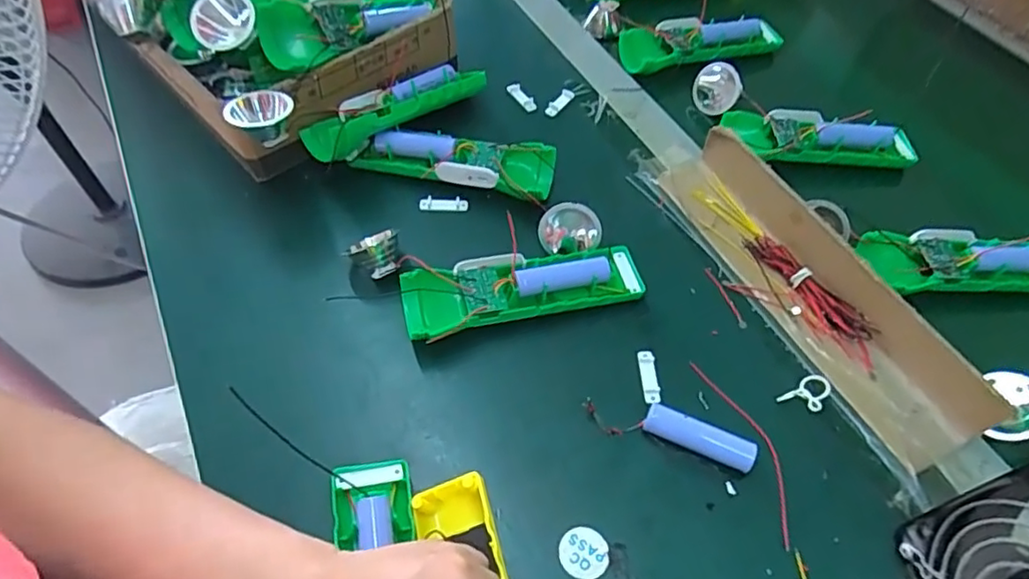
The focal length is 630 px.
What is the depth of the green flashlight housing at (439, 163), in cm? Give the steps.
Edges: (368, 141), (553, 176)
Physical size ≈ 14.9 cm
Size in pixels = √((553 − 368)² + (176 − 141)²) = 188 px
Depth = focal length × physical size ÷ size in pixels = 630 × 14.9 ÷ 188 = 49.9 cm
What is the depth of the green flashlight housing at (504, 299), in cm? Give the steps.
Edges: (403, 310), (634, 262)
Physical size ≈ 16.3 cm
Size in pixels = √((634 − 403)² + (310 − 262)²) = 236 px
Depth = focal length × physical size ÷ size in pixels = 630 × 16.3 ÷ 236 = 43.5 cm
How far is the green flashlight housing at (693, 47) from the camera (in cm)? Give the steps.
Edges: (618, 54), (772, 27)
Physical size ≈ 15.4 cm
Size in pixels = √((772 − 618)² + (54 − 27)²) = 156 px
Depth = focal length × physical size ÷ size in pixels = 630 × 15.4 ÷ 156 = 62.2 cm
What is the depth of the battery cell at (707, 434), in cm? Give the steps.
Edges: (646, 415), (755, 461)
Physical size ≈ 7.2 cm
Size in pixels = √((755 − 646)² + (461 − 415)²) = 118 px
Depth = focal length × physical size ÷ size in pixels = 630 × 7.2 ÷ 118 = 38.4 cm
